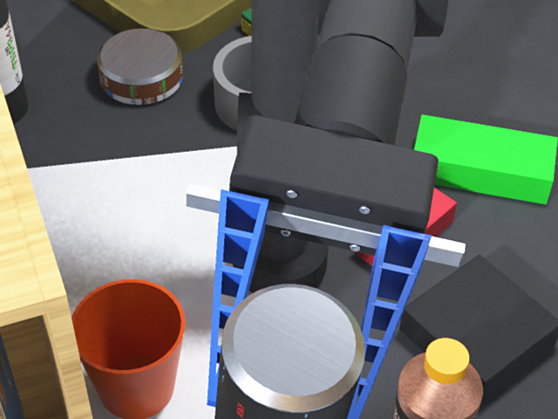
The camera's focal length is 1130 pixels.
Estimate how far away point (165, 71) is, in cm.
111.7
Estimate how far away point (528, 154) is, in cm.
105.1
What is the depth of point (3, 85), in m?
1.075
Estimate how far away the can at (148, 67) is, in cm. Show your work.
Real size ≈ 8.4 cm
Edge pixels: (98, 67), (182, 67)
Size in pixels = 182 - 98 = 84 px
Distance = focal length · real size / size in pixels = 1130 · 8.4 / 84 = 113.0 cm
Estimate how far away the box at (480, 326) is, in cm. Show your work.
Real size ≈ 9.8 cm
Edge pixels: (434, 286), (526, 366)
Size in pixels = √((526 - 434)² + (366 - 286)²) = 122 px
Distance = focal length · real size / size in pixels = 1130 · 9.8 / 122 = 90.8 cm
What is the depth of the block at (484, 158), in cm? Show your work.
Real size ≈ 6.5 cm
Edge pixels: (478, 192), (490, 127)
Size in pixels = √((490 - 478)² + (192 - 127)²) = 66 px
Distance = focal length · real size / size in pixels = 1130 · 6.5 / 66 = 111.3 cm
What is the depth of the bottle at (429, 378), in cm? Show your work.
Real size ≈ 5.7 cm
Edge pixels: (399, 378), (479, 378)
Size in pixels = 479 - 399 = 80 px
Distance = focal length · real size / size in pixels = 1130 · 5.7 / 80 = 80.5 cm
